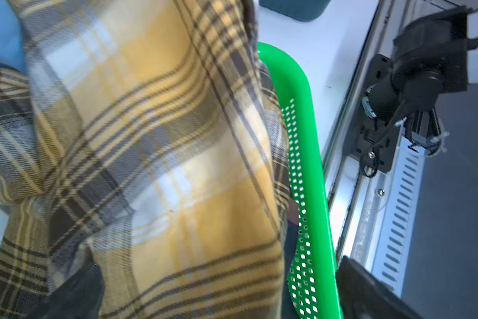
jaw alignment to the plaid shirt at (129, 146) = left 5 centimetres and up 2 centimetres
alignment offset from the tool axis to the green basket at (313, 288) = right 8 centimetres and down 13 centimetres
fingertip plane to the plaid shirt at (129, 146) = 6 centimetres
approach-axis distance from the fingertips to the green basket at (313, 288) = 8 centimetres
